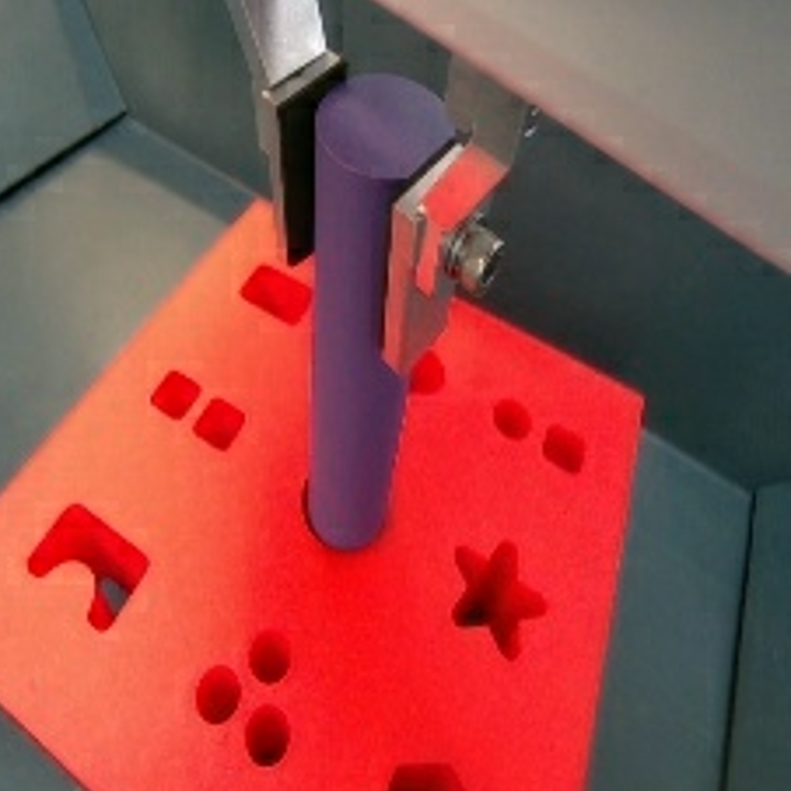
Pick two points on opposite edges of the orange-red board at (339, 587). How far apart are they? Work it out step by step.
Real size ≈ 23.0 cm
Opposite edges: (48, 442), (592, 714)
Size in pixels = √((592 − 48)² + (714 − 442)²) = 608 px
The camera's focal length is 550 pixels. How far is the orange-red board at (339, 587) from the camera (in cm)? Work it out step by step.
Distance = focal length × real size ÷ size in pixels = 550 × 23.0 ÷ 608 = 20.8 cm
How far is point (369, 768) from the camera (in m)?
0.179
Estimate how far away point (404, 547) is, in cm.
22.0
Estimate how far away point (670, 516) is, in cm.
29.6
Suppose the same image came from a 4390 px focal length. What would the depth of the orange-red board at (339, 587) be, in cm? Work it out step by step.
Distance = focal length × real size ÷ size in pixels = 4390 × 23.0 ÷ 608 = 166.1 cm
